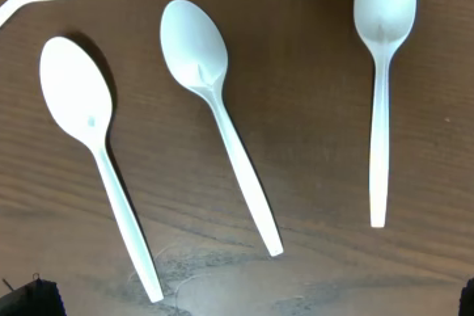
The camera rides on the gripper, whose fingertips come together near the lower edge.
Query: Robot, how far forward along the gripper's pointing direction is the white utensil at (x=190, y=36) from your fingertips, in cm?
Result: around 19.3 cm
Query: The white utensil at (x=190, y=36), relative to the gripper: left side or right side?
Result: left
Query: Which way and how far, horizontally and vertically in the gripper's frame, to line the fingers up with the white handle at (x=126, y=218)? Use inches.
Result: left by 3.1 in, down by 3.1 in
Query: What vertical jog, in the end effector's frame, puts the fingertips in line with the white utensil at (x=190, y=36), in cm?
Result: up by 2.3 cm
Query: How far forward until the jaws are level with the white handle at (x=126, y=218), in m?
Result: around 0.147 m
